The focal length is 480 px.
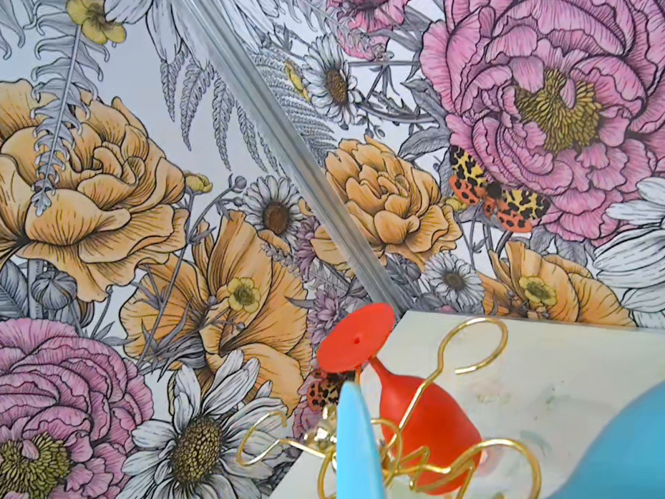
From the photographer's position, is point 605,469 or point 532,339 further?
point 532,339

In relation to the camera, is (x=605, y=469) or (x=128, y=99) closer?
(x=605, y=469)

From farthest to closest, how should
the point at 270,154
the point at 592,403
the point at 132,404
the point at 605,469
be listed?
the point at 270,154 > the point at 132,404 > the point at 592,403 > the point at 605,469

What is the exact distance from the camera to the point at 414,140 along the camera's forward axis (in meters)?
0.713

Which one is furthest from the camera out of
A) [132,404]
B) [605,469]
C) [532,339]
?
[132,404]

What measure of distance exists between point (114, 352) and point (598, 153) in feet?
2.292

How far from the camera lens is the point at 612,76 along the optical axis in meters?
0.471

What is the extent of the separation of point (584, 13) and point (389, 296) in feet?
2.078

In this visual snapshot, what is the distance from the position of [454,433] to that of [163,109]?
25.04 inches

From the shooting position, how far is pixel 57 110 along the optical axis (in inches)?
28.63

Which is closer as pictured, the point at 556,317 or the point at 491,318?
the point at 556,317

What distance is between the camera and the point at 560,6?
472mm

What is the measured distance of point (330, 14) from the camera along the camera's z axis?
0.684 m

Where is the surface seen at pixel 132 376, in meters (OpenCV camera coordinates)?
(-0.298, 0.184, 0.754)

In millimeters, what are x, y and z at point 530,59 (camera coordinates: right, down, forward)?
(214, -187, 522)

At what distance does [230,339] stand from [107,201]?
269 mm

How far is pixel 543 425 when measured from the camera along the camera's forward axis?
571mm

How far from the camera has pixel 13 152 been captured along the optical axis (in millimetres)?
698

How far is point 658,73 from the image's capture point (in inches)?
17.30

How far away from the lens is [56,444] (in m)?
0.696

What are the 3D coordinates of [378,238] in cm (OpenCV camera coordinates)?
(9.2, -1.5, 93.8)

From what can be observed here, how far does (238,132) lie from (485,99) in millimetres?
439

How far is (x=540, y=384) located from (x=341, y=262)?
0.463 meters
